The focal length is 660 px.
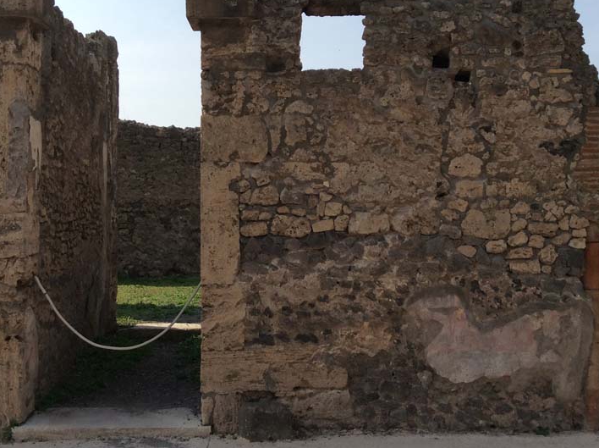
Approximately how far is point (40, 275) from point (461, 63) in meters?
3.72

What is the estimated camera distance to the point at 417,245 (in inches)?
194

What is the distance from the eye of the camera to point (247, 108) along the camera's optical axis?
16.0ft

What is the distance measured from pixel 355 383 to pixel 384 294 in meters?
0.69

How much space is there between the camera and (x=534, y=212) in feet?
16.2

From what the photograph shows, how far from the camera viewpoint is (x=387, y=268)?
16.1ft

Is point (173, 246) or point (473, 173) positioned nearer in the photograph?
point (473, 173)

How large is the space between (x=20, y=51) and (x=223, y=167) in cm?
176

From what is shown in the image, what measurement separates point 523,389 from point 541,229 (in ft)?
3.92

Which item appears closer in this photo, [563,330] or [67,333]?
[563,330]

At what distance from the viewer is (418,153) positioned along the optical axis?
4935 mm

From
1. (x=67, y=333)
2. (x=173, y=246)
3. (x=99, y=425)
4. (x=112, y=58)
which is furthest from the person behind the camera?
(x=173, y=246)

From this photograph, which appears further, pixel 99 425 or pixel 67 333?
pixel 67 333

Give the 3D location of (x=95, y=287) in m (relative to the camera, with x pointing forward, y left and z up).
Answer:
(7.22, 2.27, -0.70)

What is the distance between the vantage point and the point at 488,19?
4.93m

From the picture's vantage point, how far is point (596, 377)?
492 cm

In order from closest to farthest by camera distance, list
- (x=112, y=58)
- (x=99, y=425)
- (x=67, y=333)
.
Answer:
(x=99, y=425)
(x=67, y=333)
(x=112, y=58)

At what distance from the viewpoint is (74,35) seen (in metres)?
6.13

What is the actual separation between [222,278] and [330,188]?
3.45ft

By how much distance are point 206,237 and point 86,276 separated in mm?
2560

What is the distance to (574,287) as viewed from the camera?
193 inches

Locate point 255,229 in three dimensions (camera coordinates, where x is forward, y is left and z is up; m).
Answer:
(4.89, 0.33, -0.04)

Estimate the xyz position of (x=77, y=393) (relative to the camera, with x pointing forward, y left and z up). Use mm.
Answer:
(5698, 1937, -1474)
